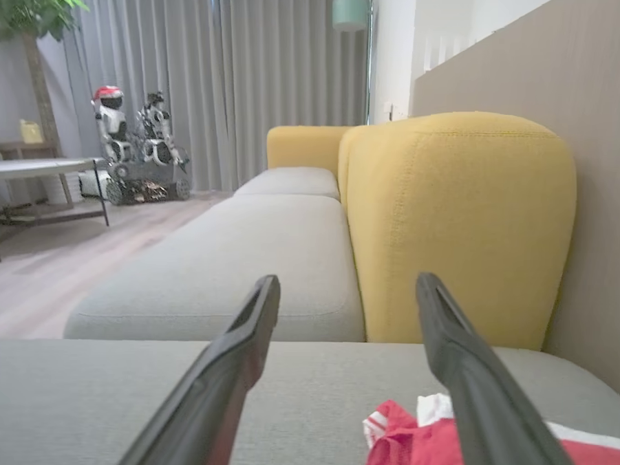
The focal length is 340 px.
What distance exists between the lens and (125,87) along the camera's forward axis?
359.2cm

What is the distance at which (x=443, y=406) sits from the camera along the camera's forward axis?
227 mm

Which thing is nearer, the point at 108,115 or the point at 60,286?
the point at 60,286

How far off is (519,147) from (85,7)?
401.7 cm

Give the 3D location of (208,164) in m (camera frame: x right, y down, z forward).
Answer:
(-1.073, -0.722, 3.804)

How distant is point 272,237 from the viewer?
0.952m

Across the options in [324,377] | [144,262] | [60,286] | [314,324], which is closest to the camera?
[324,377]

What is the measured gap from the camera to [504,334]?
0.533 m

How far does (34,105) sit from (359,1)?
284.1cm

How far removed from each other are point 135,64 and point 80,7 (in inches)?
25.07

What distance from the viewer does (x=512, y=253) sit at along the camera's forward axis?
1.602ft

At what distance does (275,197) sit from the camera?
1.517m

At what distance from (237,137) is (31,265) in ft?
7.690

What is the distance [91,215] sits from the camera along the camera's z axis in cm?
241.3

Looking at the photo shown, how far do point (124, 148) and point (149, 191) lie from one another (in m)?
0.584

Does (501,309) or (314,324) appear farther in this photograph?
(314,324)

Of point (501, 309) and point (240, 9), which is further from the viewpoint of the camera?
point (240, 9)

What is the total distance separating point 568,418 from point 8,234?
2.944m

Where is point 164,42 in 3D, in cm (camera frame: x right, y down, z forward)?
(-138.4, -180.7, 348.9)

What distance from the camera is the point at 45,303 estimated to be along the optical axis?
140.4 cm

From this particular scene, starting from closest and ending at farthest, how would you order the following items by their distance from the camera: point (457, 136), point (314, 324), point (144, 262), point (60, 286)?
point (457, 136), point (314, 324), point (144, 262), point (60, 286)

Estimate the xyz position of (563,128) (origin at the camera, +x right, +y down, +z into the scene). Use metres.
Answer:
(0.438, -0.181, 0.554)

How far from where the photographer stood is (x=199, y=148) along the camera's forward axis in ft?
12.353
